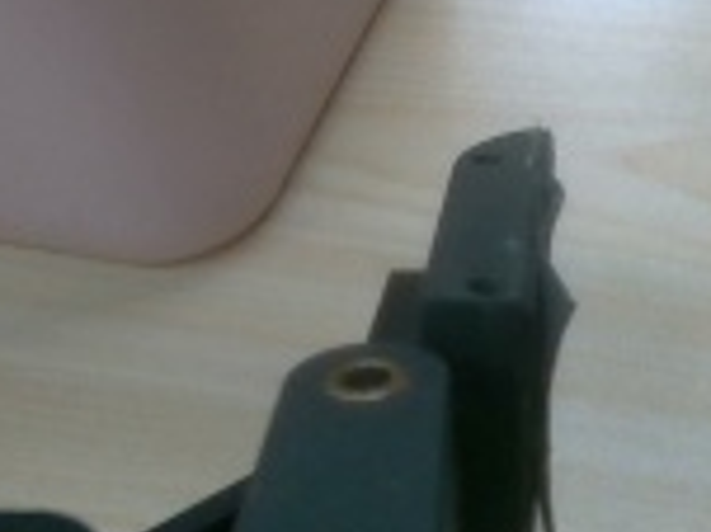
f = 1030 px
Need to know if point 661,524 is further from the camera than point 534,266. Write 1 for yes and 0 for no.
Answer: 1
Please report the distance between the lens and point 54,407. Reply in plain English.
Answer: Point 54,407 appears at a camera distance of 17.6cm.
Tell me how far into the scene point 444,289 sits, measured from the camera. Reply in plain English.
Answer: In this image, the depth of point 444,289 is roughly 7.7cm.
